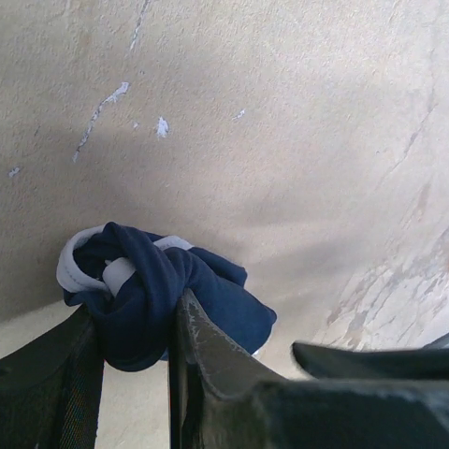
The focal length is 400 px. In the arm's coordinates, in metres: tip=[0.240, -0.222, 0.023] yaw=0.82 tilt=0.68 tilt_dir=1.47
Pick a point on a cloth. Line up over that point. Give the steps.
Cloth: at (127, 268)
Spot straight below the gripper: (123, 273)
Error right in the picture ≈ -0.009 m
Error up in the picture ≈ 0.017 m
Picture right, in the arm's axes = (cos(yaw), sin(yaw)) = (cos(0.82), sin(0.82)) = (0.682, 0.731)
Picture up, in the arm's axes = (-sin(yaw), cos(yaw)) = (-0.731, 0.682)
Move = error right × picture right + error up × picture up = -0.009 × (0.682, 0.731) + 0.017 × (-0.731, 0.682) = (-0.019, 0.005) m
Goal = tip + move = (0.240, -0.222) + (-0.019, 0.005) = (0.221, -0.217) m
Distance to move = √((-0.019)² + 0.005²) = 0.01965 m
Lined up before moving (within 0.02 m)? 0.01965 < 0.02, so yes
